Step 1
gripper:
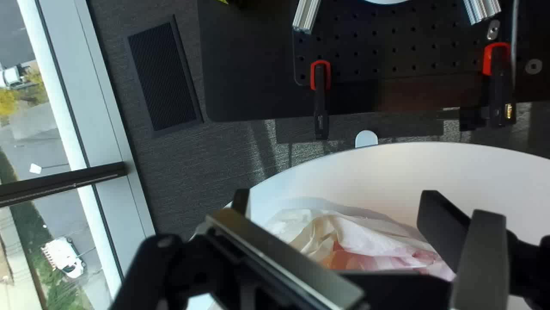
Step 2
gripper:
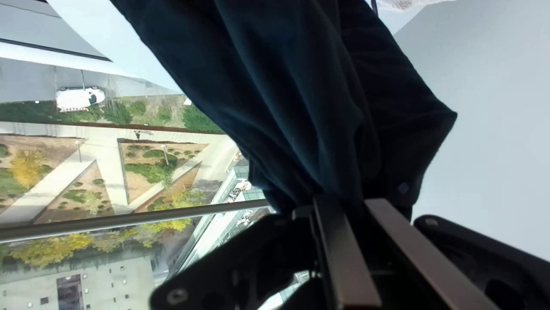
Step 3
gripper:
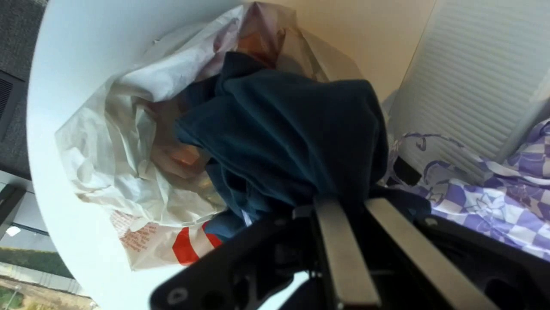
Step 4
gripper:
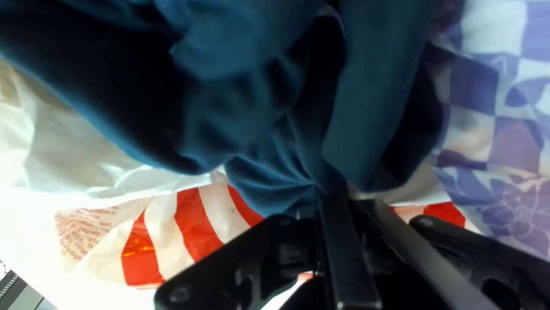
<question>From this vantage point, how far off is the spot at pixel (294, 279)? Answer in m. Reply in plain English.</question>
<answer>Close to 0.123 m.</answer>
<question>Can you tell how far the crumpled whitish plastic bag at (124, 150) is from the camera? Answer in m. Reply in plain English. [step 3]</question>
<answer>The camera is 0.290 m from the crumpled whitish plastic bag at (124, 150).</answer>
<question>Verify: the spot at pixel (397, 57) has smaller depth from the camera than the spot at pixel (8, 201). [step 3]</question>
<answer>Yes</answer>
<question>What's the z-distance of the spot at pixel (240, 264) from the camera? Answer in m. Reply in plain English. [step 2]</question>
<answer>Roughly 0.094 m.</answer>
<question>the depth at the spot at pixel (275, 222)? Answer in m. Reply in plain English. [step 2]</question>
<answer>Roughly 0.117 m.</answer>
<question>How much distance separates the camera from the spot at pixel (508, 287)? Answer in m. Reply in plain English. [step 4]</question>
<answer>Around 0.098 m.</answer>
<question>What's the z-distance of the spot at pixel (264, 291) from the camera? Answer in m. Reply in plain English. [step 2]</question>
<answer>Somewhere near 0.113 m.</answer>
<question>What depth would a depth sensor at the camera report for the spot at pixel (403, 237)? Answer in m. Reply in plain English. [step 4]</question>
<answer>Close to 0.104 m.</answer>
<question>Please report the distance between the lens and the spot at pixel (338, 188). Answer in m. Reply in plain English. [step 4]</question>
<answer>About 0.131 m from the camera.</answer>
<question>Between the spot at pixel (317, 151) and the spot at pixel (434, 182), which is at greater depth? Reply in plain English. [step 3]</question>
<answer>The spot at pixel (434, 182), I'd say.</answer>
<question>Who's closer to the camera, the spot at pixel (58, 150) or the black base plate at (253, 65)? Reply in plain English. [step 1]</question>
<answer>The black base plate at (253, 65) is in front.</answer>
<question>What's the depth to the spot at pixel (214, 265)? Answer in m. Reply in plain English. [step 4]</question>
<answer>Its depth is about 0.092 m.</answer>
